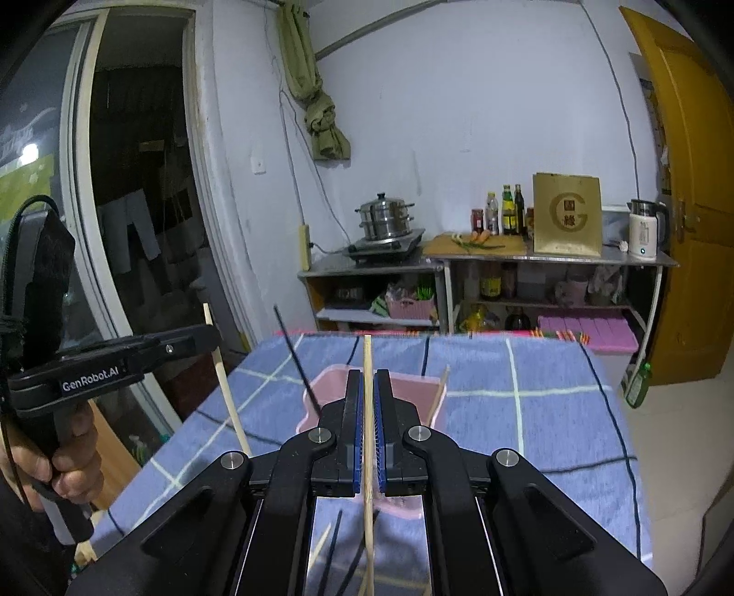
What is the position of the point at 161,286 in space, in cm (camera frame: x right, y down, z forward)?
(-243.5, -25.7, 273.2)

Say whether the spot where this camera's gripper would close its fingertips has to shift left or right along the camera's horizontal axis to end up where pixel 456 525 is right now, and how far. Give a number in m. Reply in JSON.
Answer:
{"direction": "right", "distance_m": 0.019}

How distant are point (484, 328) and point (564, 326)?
45.3cm

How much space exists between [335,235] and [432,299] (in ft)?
2.536

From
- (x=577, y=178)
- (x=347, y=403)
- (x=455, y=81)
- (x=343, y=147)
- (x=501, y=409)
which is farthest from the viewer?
(x=343, y=147)

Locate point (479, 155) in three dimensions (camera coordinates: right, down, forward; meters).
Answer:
(0.598, -0.797, 1.232)

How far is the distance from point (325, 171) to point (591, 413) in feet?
5.699

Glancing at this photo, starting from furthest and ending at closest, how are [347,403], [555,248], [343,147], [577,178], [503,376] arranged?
[343,147] > [555,248] > [577,178] > [503,376] > [347,403]

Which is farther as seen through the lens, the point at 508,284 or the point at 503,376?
the point at 508,284

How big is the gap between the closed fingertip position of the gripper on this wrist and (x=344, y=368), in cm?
21.2

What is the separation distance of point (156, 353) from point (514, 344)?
561mm

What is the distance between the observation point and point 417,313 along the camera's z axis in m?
1.273

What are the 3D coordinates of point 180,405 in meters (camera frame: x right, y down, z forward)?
(-1.302, 0.688, 1.603)

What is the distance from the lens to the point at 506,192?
122.3cm

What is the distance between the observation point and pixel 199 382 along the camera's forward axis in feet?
6.046

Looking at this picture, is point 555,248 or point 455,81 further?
point 455,81

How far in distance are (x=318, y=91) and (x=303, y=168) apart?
1.777 ft

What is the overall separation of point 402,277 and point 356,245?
0.266m

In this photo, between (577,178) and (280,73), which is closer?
(577,178)

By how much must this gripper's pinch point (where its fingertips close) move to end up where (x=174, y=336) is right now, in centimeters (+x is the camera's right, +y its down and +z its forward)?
(-11.8, -1.9, 1.5)

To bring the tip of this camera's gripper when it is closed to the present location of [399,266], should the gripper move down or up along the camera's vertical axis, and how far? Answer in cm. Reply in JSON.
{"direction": "up", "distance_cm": 21.1}

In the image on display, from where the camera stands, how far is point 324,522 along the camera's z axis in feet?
0.865

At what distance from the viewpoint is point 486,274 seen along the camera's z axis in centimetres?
136.1

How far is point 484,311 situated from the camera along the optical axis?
1.486 m

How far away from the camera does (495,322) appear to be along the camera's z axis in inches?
57.95

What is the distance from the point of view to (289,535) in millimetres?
44

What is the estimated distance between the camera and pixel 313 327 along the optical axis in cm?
157.6
